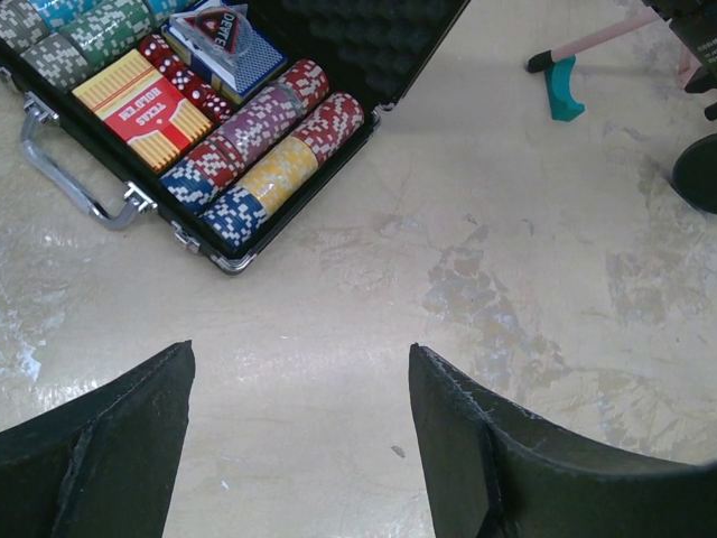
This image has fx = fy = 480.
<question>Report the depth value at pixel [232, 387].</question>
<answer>15.1 inches</answer>
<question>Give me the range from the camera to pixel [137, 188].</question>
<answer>14.3 inches</answer>
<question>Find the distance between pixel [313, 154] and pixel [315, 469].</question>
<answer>10.3 inches</answer>
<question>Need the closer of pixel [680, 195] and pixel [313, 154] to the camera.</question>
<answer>Pixel [313, 154]</answer>
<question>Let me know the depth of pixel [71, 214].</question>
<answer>14.8 inches</answer>
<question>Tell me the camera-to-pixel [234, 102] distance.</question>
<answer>16.6 inches</answer>
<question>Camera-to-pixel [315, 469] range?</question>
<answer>15.3 inches</answer>
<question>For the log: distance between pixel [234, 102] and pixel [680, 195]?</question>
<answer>21.2 inches</answer>
